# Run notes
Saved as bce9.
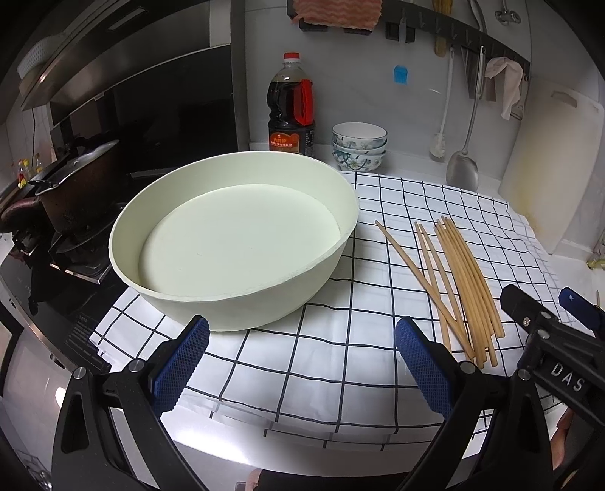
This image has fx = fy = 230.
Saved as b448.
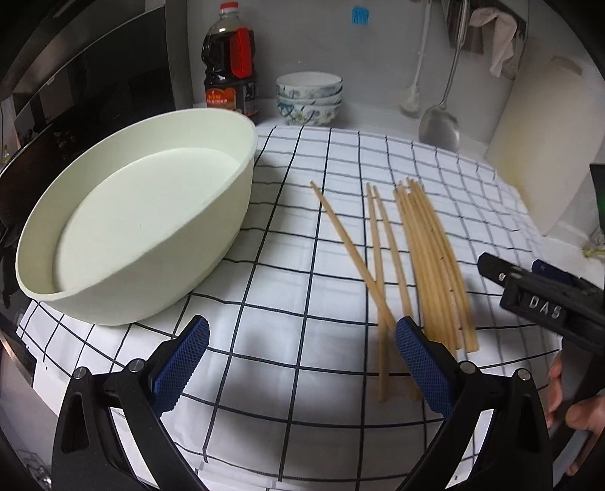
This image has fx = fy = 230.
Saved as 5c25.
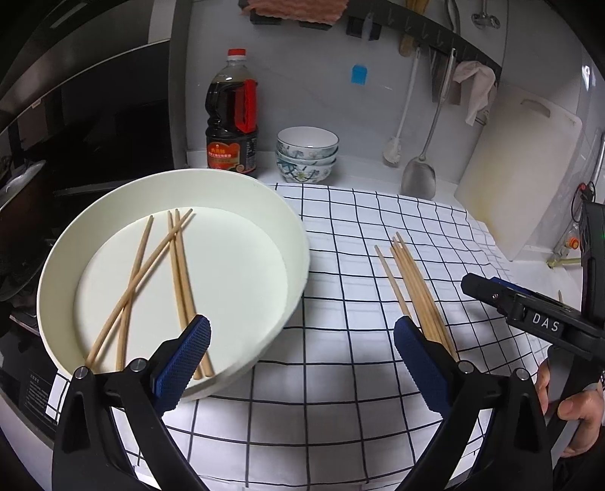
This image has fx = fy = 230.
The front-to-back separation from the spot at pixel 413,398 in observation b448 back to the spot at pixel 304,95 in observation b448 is 18 cm.
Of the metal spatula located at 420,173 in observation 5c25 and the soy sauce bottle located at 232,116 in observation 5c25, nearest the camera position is the soy sauce bottle.
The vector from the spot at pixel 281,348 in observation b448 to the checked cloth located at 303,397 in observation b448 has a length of 4 cm.
